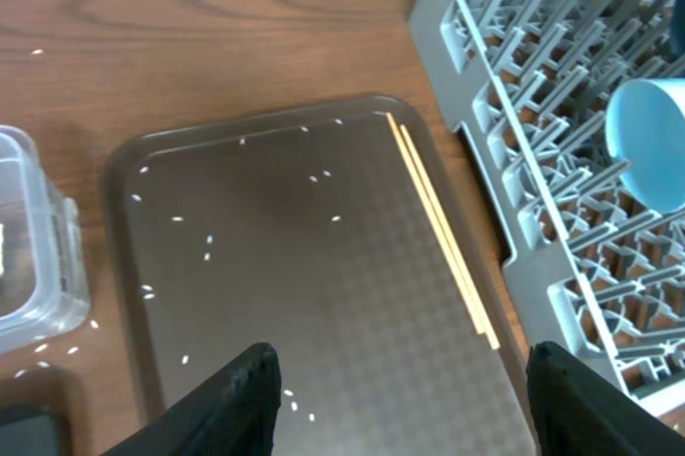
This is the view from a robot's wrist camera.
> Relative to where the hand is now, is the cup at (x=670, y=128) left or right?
Right
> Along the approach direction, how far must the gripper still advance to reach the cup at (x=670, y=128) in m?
0.278 m
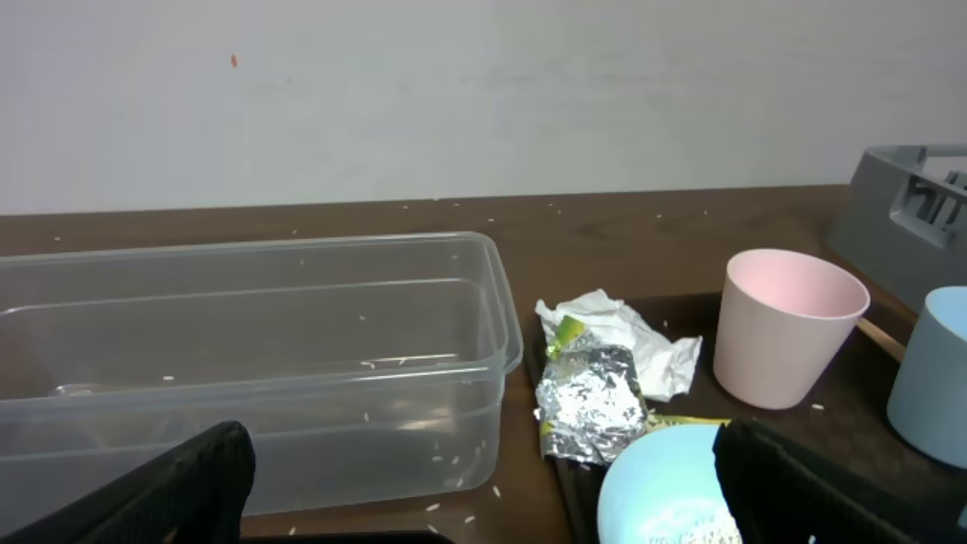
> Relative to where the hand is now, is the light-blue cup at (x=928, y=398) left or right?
Right
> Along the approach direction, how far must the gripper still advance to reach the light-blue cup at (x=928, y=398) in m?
0.138 m
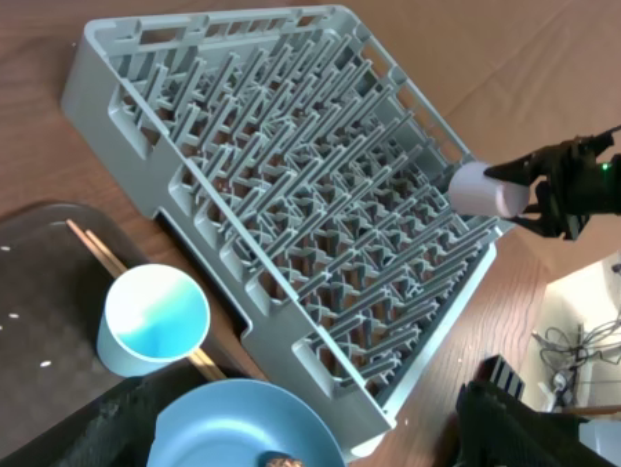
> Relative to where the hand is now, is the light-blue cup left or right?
Left
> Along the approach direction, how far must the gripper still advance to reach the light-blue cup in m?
0.248 m
